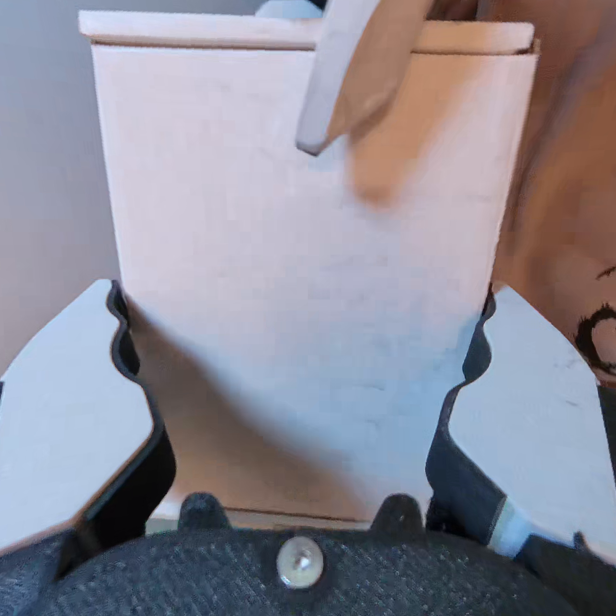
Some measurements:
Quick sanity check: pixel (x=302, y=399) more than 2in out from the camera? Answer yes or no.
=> Yes
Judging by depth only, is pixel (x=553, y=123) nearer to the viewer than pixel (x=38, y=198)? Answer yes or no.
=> No
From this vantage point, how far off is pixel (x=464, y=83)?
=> Around 3.4in
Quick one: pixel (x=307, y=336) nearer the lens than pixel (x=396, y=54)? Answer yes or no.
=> No
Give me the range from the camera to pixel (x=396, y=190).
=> Around 3.8in
